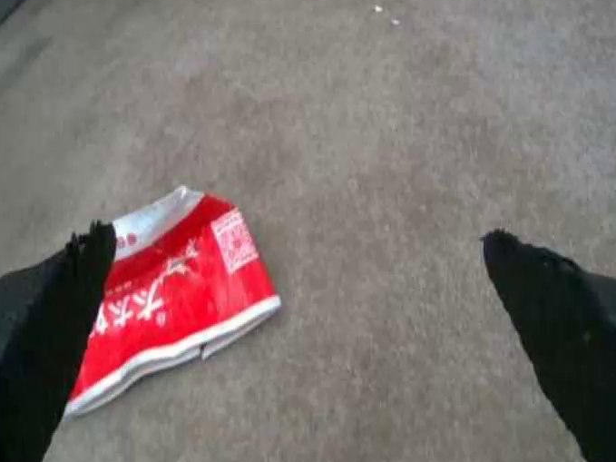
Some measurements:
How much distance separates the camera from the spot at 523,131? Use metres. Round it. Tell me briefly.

The spot at 523,131 sits about 0.38 m away.

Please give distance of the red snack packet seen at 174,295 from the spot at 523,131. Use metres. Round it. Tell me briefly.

My estimate is 0.30 m.

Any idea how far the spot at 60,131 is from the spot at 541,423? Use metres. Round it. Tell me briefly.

0.55 m

